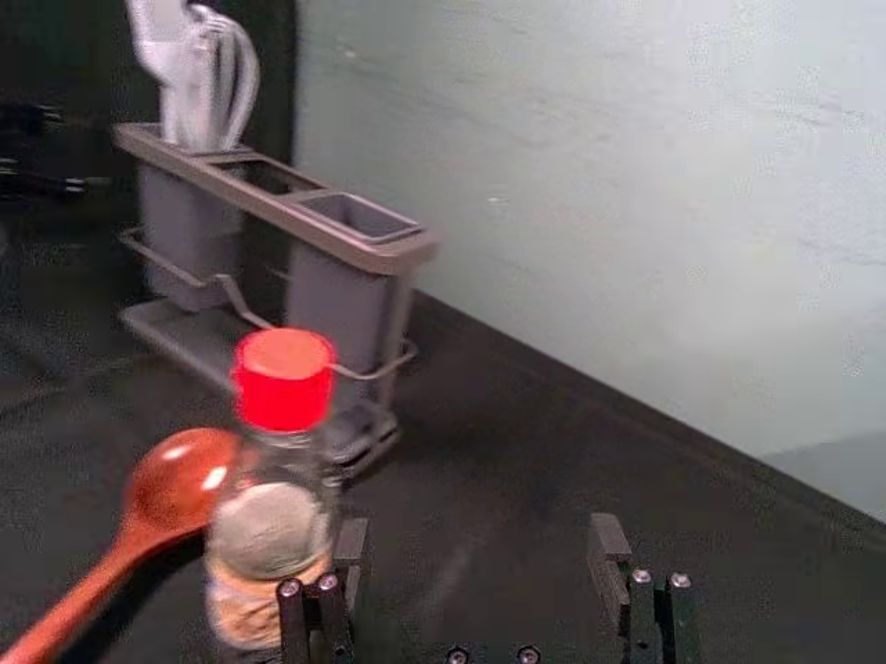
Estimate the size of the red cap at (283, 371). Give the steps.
True size ≈ 3.3 cm
Endpoints: (283, 328), (283, 430)
Size in the image = 430 - 328 = 102 px
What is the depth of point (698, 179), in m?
0.697
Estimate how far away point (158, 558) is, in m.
0.285
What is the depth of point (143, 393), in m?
0.382
